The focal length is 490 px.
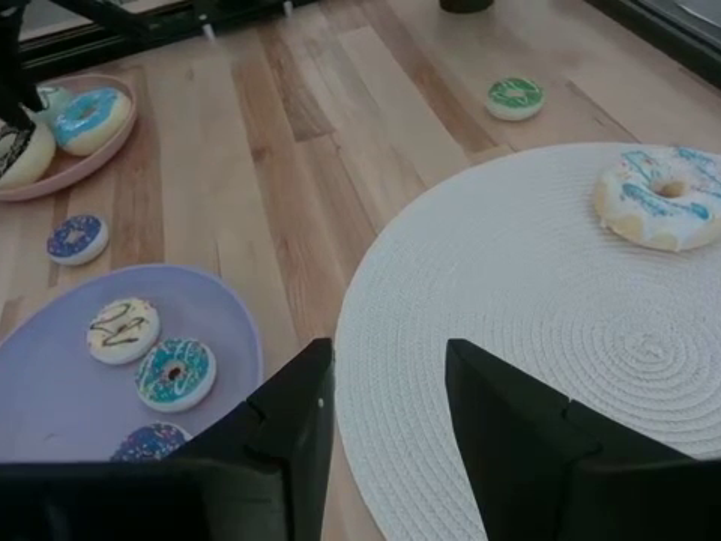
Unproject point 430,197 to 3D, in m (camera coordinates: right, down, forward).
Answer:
(0.054, -0.057, 0.388)

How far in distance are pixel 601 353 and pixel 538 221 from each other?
0.357 feet

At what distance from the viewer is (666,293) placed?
309mm

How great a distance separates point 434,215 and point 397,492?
202mm

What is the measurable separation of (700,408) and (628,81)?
31.3 cm

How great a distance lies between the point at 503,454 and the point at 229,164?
422 mm

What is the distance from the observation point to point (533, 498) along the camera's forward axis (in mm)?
69

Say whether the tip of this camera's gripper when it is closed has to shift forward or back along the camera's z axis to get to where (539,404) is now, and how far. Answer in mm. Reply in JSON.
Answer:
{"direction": "back", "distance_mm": 35}

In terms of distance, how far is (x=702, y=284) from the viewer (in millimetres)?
309

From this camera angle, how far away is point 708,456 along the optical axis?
248mm

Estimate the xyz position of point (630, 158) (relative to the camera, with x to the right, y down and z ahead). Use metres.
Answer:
(0.186, -0.077, 0.344)

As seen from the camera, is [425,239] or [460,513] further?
[425,239]

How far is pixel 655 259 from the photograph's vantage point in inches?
12.83

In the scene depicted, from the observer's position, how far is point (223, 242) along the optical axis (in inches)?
15.33

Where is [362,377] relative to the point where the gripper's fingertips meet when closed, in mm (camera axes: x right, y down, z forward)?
(-6, 45, 189)

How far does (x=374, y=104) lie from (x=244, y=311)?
268mm

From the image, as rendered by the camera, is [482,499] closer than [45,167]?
Yes

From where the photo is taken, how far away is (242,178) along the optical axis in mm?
437

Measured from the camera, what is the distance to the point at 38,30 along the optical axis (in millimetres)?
668

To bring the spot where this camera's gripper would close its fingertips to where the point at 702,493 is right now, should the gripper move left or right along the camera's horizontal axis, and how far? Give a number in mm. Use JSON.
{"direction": "right", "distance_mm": 21}

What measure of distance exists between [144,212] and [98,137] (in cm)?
11.1

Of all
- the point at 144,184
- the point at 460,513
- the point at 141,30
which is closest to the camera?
the point at 460,513

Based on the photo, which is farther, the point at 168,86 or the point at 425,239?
the point at 168,86

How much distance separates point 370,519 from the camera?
0.250 meters

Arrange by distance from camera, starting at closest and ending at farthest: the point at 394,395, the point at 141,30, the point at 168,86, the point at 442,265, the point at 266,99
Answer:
the point at 394,395 < the point at 442,265 < the point at 266,99 < the point at 168,86 < the point at 141,30

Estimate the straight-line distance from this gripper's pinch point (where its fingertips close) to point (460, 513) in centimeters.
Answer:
17.5

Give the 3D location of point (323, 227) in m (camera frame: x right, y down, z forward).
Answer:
(-0.029, -0.033, 0.386)
